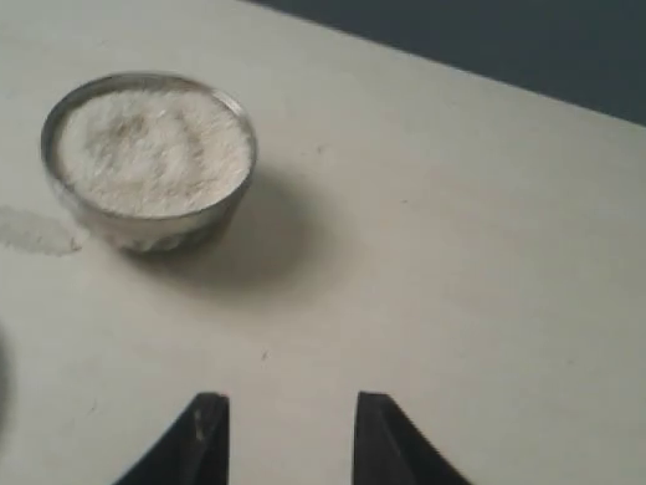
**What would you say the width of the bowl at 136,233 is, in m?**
about 0.134 metres

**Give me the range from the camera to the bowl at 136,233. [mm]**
about 377 millimetres

